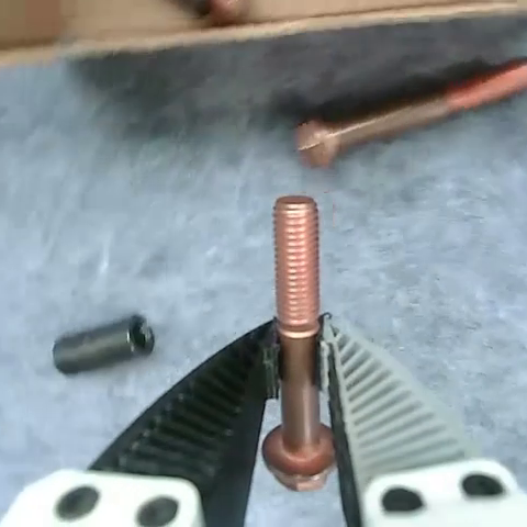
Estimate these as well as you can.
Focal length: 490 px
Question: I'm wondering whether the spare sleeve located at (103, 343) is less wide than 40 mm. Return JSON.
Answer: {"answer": true}

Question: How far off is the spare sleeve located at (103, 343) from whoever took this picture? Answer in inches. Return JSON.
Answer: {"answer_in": 7.5}

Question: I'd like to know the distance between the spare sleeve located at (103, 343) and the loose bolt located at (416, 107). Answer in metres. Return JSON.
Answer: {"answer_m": 0.142}

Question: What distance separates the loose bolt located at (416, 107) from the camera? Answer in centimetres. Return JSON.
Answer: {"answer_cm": 16.2}

